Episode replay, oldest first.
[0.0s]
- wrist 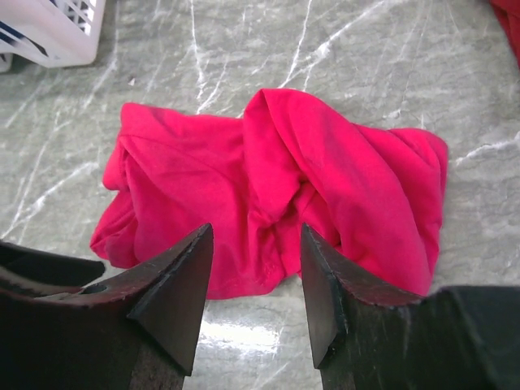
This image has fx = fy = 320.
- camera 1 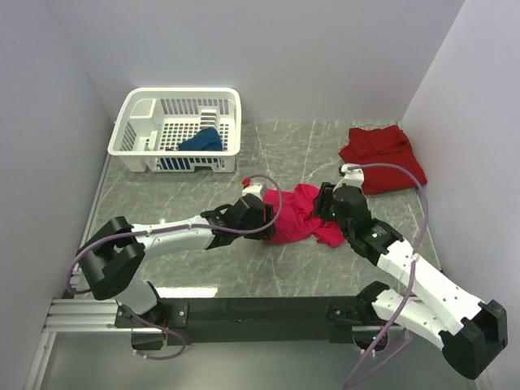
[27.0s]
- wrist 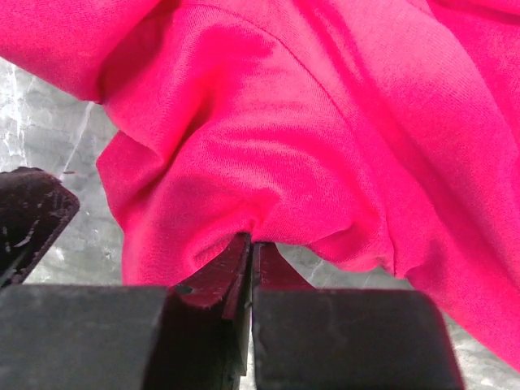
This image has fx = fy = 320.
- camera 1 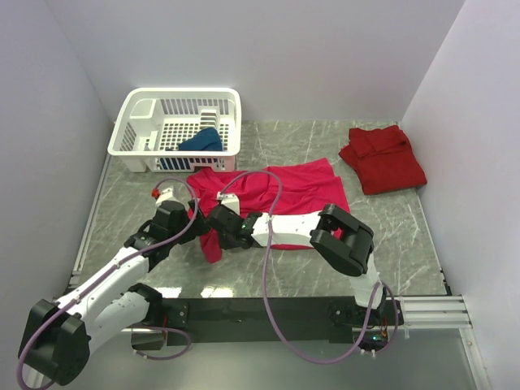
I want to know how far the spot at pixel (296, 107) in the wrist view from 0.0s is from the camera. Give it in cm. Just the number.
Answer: 27.3
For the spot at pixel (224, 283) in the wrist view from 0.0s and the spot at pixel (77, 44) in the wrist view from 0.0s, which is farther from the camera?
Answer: spot at pixel (77, 44) in the wrist view from 0.0s
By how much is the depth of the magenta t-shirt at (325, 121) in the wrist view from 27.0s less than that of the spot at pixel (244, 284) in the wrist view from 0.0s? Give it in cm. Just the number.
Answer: 18.0
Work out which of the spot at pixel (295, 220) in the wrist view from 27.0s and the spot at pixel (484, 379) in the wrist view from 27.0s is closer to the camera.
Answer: spot at pixel (295, 220) in the wrist view from 27.0s
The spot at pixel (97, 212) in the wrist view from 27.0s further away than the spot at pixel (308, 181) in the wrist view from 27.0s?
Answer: Yep
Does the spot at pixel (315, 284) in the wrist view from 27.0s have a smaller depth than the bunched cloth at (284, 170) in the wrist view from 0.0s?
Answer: Yep
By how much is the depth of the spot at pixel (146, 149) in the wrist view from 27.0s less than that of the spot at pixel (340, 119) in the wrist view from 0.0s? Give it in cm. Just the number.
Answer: 13.7
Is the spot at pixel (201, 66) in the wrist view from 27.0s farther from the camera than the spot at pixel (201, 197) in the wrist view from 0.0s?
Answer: Nope
